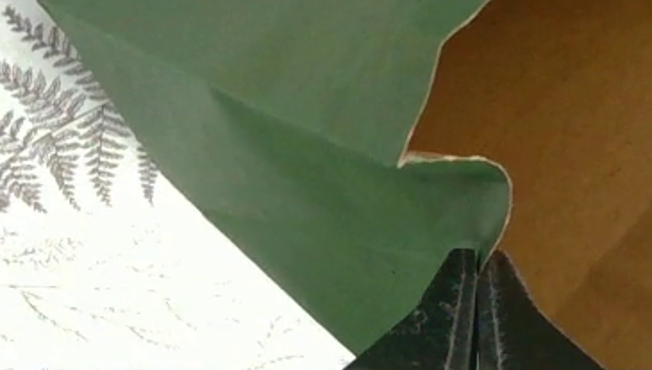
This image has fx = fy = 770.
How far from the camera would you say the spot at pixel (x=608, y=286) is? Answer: The spot at pixel (x=608, y=286) sits about 19.4 centimeters away.
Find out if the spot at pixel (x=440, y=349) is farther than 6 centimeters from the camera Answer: Yes
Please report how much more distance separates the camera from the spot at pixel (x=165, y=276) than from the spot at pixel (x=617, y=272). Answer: I'd say 19.5 centimeters.
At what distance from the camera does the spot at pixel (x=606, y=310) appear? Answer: Depth: 18.9 centimeters.
